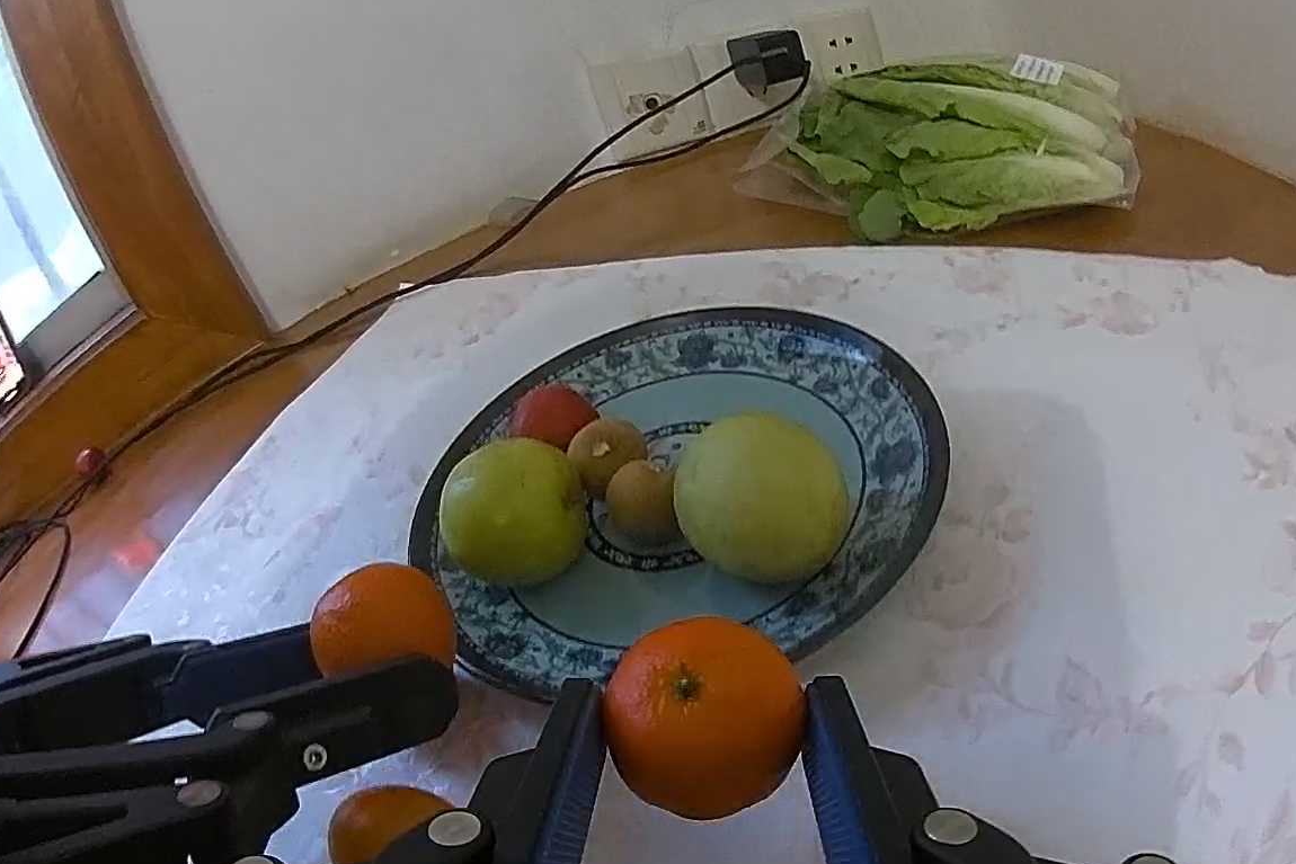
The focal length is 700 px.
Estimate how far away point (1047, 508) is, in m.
0.192
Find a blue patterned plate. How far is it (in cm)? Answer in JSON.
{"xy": [671, 374], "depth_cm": 27.1}
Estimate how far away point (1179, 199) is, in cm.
32.8
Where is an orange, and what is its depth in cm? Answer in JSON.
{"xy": [702, 705], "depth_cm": 10.6}
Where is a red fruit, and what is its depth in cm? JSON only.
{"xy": [546, 416], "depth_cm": 22.8}
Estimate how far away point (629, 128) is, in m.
0.513
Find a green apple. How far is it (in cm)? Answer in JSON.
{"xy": [514, 501], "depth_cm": 18.4}
